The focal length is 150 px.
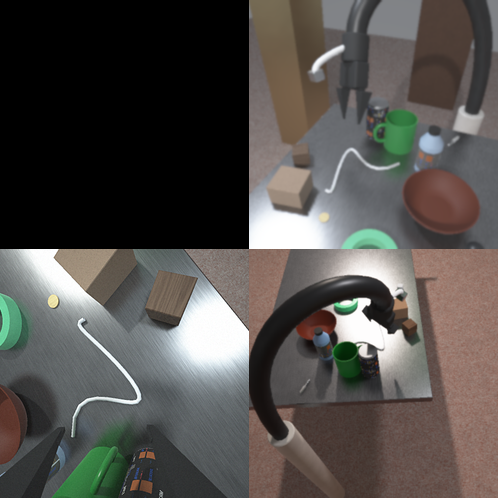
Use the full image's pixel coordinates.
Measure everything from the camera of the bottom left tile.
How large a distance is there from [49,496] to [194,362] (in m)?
0.392

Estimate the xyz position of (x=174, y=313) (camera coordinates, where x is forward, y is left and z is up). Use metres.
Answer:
(0.166, -0.056, 0.068)

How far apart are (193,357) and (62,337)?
8.47 inches

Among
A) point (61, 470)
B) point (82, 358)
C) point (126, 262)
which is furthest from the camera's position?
point (61, 470)

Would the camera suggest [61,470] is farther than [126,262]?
Yes

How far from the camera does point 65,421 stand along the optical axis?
0.904 ft

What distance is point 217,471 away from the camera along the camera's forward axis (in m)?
0.212

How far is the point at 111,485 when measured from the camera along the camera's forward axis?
0.637ft

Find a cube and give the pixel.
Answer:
(169, 296)

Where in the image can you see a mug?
(88,472)

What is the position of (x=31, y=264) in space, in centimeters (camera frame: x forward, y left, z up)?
(26.1, 17.0, 20.0)

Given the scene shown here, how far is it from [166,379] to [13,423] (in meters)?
0.333

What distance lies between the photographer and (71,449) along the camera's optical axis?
279 mm

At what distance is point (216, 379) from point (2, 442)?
0.424 metres

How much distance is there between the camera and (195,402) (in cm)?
21.0

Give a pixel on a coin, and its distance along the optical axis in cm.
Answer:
[53,301], 25.4 cm

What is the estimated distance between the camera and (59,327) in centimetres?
25.8

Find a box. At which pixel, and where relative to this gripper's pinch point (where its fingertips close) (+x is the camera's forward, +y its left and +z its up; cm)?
(97, 269), offset (4.7, 1.6, 17.1)

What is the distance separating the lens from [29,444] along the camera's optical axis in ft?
1.012

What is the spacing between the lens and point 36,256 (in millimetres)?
257

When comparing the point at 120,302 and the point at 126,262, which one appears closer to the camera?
the point at 126,262
